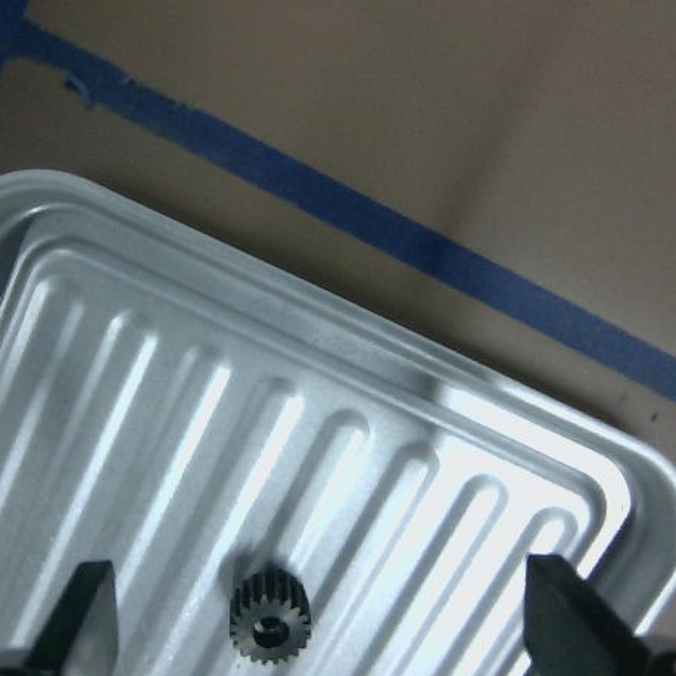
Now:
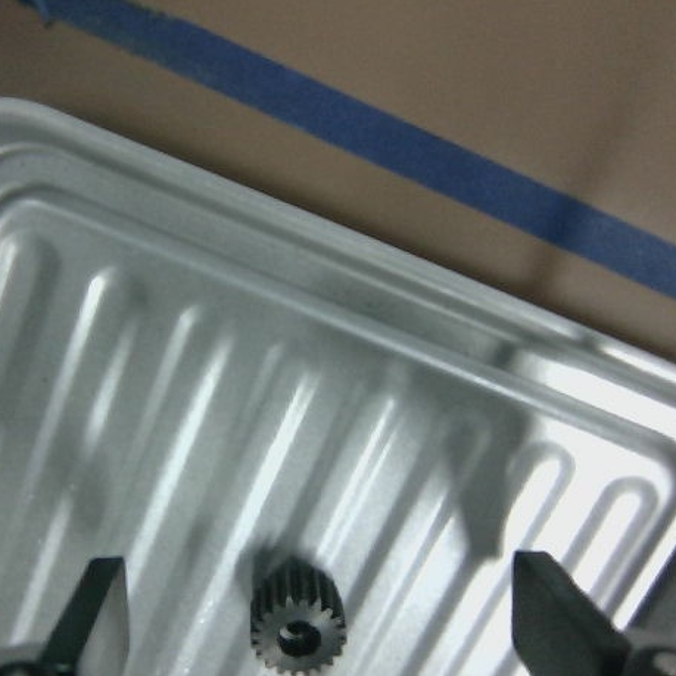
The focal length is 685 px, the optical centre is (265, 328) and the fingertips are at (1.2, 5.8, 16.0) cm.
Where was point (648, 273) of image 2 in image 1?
[575, 338]
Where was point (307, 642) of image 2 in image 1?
[277, 635]
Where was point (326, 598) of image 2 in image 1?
[295, 598]
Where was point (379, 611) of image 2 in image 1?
[340, 612]
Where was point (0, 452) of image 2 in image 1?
[22, 460]
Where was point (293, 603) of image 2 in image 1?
[267, 601]
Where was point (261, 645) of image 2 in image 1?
[238, 636]
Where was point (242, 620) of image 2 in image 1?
[222, 615]
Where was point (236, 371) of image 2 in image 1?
[229, 401]
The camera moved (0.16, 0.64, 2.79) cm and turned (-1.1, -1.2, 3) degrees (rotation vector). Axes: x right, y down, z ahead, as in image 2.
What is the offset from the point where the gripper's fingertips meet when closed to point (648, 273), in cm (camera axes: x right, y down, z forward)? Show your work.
In image 1: (575, 338)
Lens distortion: small
Without the rotation = (575, 338) rotated by (1.1, 1.2, -3) degrees = (592, 308)
Shift in x = 592 - 648 = -56 px
Pixels from centre = 592 - 265 = 327 px
Depth = (focal length · move right - pixels from centre · move ahead) / shift = (685 · 0.16 - 327 · 2.79) / (-56) = (109.6 - 912.33) / (-56) = -802.73 / (-56) = 14.3 cm
Right of the camera = (x - centre x) · depth / focal length = (648 - 265) · 14.3 / 685 = 8.0 cm
Down from the camera = (y - centre y) · depth / focal length = (273 - 328) · 14.3 / 685 = -1.1 cm
From the fingertips = (right, down, depth) - fingertips = (8.0, -1.1, 14.3) - (1.2, 5.8, 16.0) = (6.8, -6.9, -1.7) cm
Would the fingertips close on that exact spot? no
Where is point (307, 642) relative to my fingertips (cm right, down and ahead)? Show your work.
In image 1: (277, 635)
Lens distortion: small
Without the rotation = (277, 635) rotated by (1.1, 1.2, -3) degrees = (307, 618)
Shift in y = 618 - 642 = -24 px
Pixels from centre = 618 - 328 = 290 px
Depth = (focal length · move down - pixels from centre · move ahead) / shift = (685 · 0.64 - 290 · 2.79) / (-24) = (438.4 - 809.1) / (-24) = -370.7 / (-24) = 15.4 cm
Right of the camera = (x - centre x) · depth / focal length = (307 - 265) · 15.4 / 685 = 0.9 cm
Down from the camera = (y - centre y) · depth / focal length = (642 - 328) · 15.4 / 685 = 7.1 cm
From the fingertips = (right, down, depth) - fingertips = (0.9, 7.1, 15.4) - (1.2, 5.8, 16.0) = (-0.3, 1.3, -0.6) cm
Would the fingertips close on that exact spot? maybe
